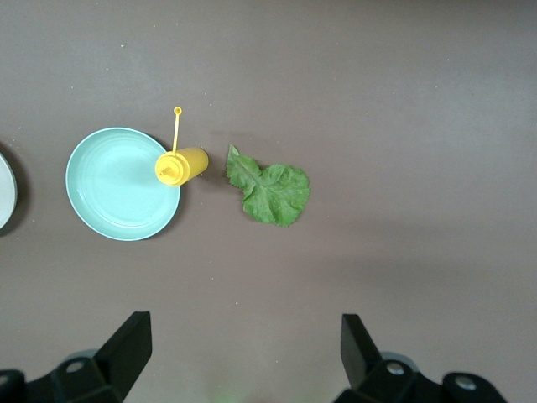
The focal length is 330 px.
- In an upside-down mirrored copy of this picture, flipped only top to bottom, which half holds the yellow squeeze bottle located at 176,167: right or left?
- left
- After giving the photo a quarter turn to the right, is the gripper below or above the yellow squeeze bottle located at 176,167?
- below
